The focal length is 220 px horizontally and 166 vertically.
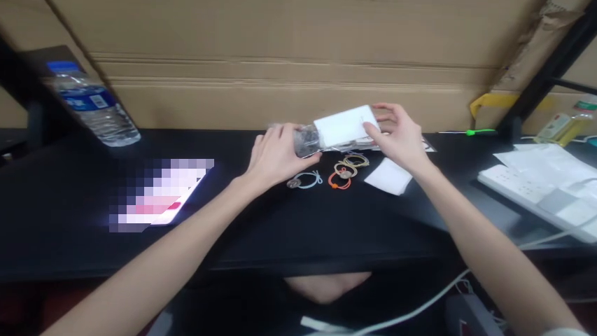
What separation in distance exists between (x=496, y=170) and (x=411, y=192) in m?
0.199

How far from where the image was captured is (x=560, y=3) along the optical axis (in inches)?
9.63

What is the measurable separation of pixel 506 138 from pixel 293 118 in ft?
1.937

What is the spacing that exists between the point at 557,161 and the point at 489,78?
30.2 cm

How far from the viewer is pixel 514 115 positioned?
0.465 m

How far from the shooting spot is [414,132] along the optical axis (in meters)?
0.295

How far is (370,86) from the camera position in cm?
46.0

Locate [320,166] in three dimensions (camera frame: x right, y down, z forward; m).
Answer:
(0.046, -0.004, 0.454)

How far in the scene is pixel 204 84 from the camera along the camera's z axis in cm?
52.3

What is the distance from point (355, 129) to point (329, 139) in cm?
5.5

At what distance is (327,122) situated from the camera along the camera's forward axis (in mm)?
374

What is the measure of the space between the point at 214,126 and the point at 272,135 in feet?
0.948

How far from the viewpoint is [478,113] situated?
1.603 feet

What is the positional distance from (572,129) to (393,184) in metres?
0.568

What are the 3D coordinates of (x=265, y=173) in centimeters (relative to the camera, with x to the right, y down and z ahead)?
(-4.7, 0.8, 35.7)

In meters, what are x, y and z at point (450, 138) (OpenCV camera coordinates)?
(0.445, -0.107, 0.555)

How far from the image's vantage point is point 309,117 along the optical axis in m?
0.539

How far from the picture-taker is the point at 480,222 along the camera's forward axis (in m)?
0.262
